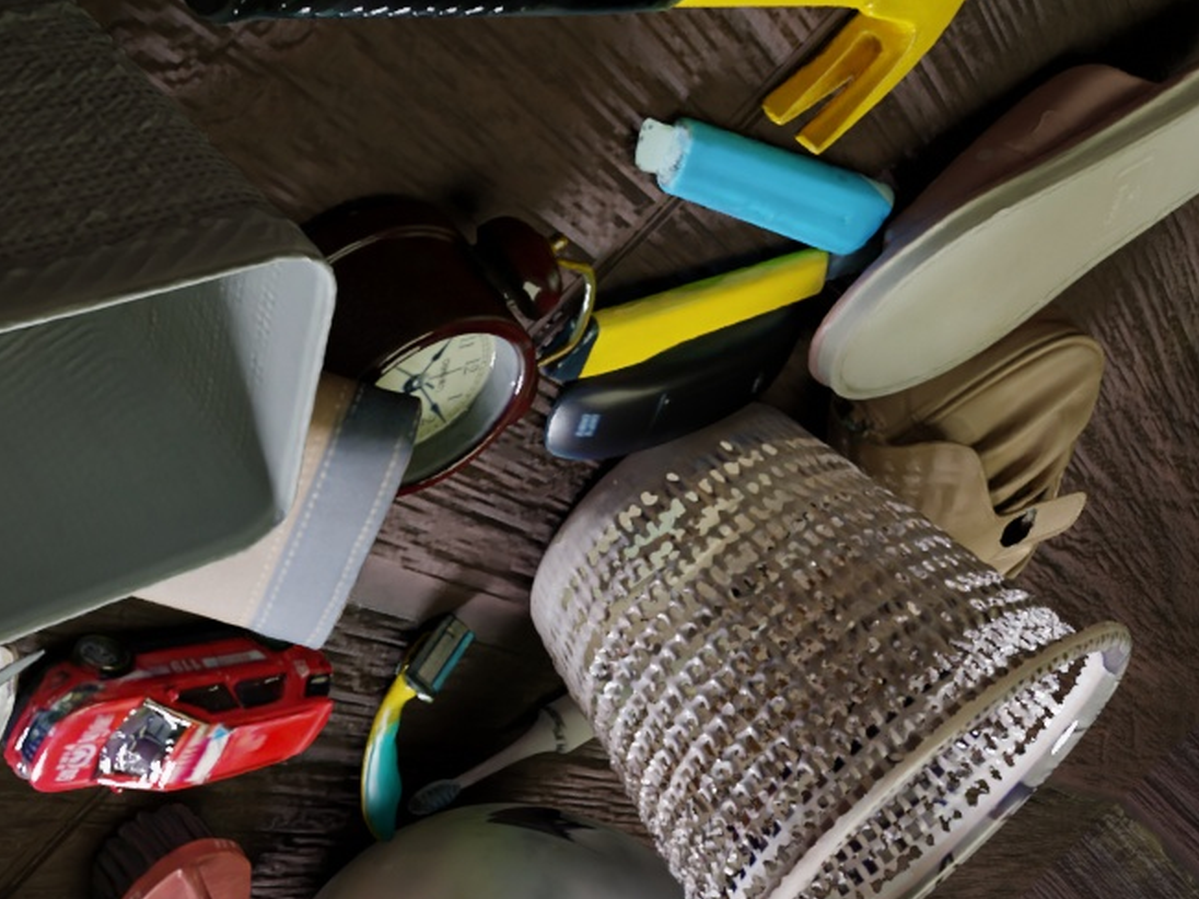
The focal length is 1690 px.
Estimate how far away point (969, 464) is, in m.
0.80
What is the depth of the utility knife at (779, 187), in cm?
62.6
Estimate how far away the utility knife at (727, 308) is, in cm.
66.9
